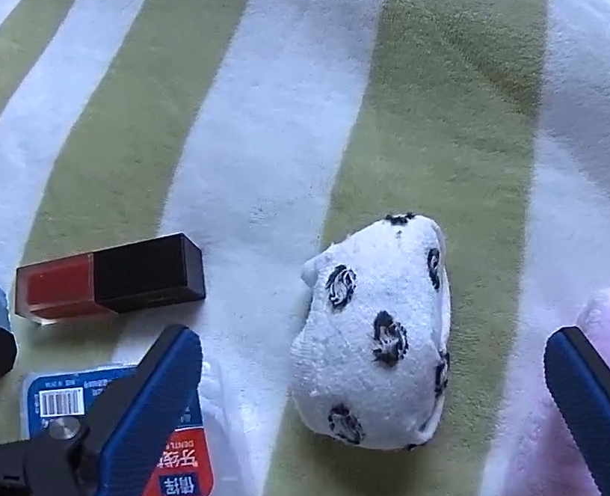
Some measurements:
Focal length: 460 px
Which lies at the greater depth: point x=140, y=88 or the tube at x=110, y=283? Point x=140, y=88
Camera-to-striped flower blanket at x=444, y=31 range? In m, please. 0.168 m
how far is the striped flower blanket at x=444, y=31 from point x=461, y=78 in real life
In m, please. 0.023 m
What depth would a depth sensor at the camera report for point x=185, y=433? In m, please. 0.125 m
Give the 3D distance separating the tube at x=110, y=283 and point x=185, y=433. In m, please. 0.064 m
I need to know which is nearer the camera, point x=230, y=178 or point x=561, y=480. Point x=561, y=480
Using depth, how far is point x=219, y=426 from point x=230, y=178? In m, please. 0.095 m
From where this photo was taken, how far away is point x=461, y=78? In m, please. 0.165 m
